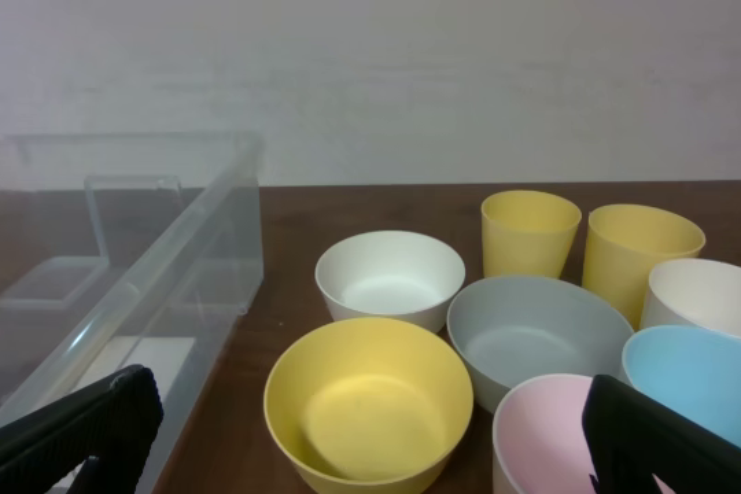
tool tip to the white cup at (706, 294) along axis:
177 millimetres.
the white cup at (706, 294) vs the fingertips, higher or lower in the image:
Higher.
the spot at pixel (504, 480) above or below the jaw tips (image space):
Below.
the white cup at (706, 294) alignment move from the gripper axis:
221 millimetres to the right / 77 millimetres down.
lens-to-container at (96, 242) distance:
449 millimetres.
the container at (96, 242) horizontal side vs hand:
Left.
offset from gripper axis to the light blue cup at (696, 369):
176 millimetres to the right / 87 millimetres down.
